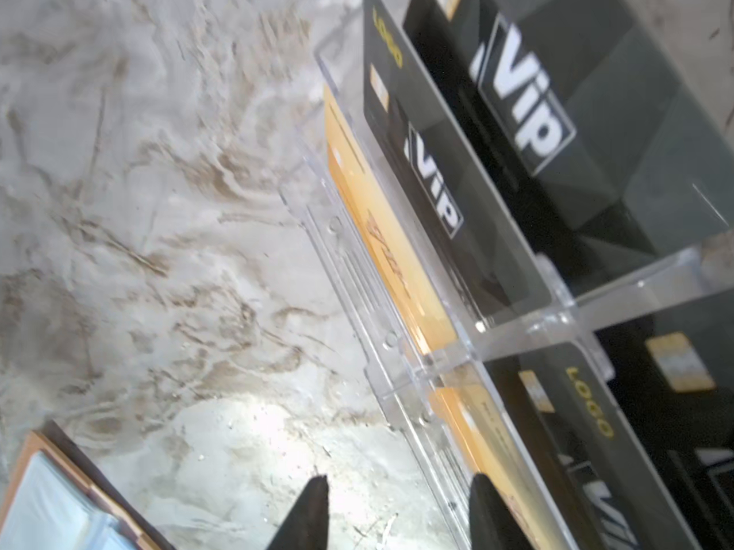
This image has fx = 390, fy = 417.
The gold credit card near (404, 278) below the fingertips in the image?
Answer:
no
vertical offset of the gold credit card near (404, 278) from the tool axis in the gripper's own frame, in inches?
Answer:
up 1.0
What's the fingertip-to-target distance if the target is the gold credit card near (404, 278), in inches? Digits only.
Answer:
2.6
